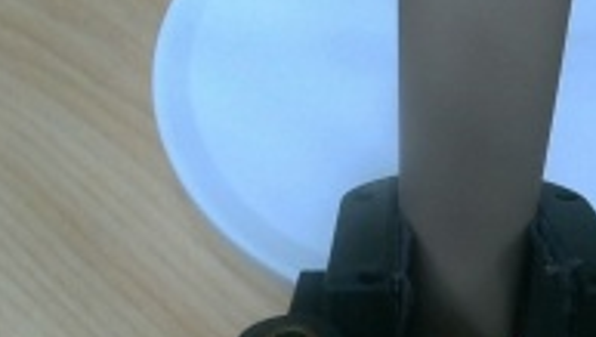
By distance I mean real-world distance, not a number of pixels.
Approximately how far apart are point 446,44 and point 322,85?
17.8 cm

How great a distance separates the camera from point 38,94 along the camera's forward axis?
0.27 m

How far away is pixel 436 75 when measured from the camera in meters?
0.07

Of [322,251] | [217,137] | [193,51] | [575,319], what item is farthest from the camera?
[193,51]

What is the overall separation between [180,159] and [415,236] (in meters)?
0.16

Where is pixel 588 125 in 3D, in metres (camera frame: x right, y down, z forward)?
(0.104, -0.016, 0.230)

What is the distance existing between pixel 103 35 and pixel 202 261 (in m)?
0.11

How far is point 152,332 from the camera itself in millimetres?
215

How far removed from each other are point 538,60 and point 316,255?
147mm

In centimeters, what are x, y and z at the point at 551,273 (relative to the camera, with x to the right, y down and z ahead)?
(3.1, 1.3, 7.8)

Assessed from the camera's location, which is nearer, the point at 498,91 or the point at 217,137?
the point at 498,91

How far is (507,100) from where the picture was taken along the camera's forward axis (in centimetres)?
7.3

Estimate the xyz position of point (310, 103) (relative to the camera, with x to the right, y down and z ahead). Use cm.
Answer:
(0.5, -2.3, 24.5)

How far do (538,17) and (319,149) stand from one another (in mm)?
166

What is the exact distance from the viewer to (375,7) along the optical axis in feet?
0.88

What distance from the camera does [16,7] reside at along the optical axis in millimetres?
294

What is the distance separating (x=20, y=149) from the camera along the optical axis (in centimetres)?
25.7

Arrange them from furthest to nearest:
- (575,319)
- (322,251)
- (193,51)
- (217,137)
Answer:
(193,51), (217,137), (322,251), (575,319)

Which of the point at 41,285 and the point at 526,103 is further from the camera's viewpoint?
the point at 41,285

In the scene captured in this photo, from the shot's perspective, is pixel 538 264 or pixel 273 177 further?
pixel 273 177

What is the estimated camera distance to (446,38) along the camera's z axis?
0.234ft

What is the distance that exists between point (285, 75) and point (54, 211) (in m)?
0.09

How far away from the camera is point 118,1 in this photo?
11.52 inches
